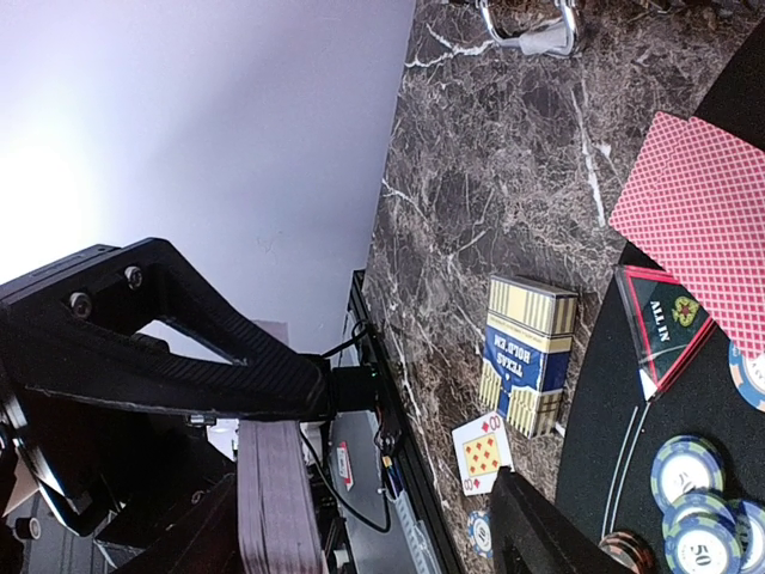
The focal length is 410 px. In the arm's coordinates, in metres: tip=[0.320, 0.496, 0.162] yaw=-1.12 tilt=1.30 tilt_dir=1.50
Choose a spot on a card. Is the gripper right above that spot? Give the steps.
Card: pixel (482, 445)
Spot straight below the gripper: (688, 409)
Gap right in the image ~ -0.184 m
Gap up in the image ~ -0.065 m
Image right, in the arm's axes = (cos(yaw), sin(yaw)) = (cos(-1.12), sin(-1.12)) = (0.436, -0.900)
Image up, in the arm's axes = (-sin(yaw), cos(yaw)) = (0.900, 0.436)
Move = gap right * image right + gap up * image up = -0.184 * (0.436, -0.900) + (-0.065) * (0.900, 0.436) = (-0.139, 0.137) m
New position = tip + move = (0.320, 0.496) + (-0.139, 0.137) = (0.181, 0.633) m
Distance to move = sqrt((-0.139)**2 + 0.137**2) = 0.195 m
Lined up (within 0.02 m)? 0.195 >= 0.02, so no
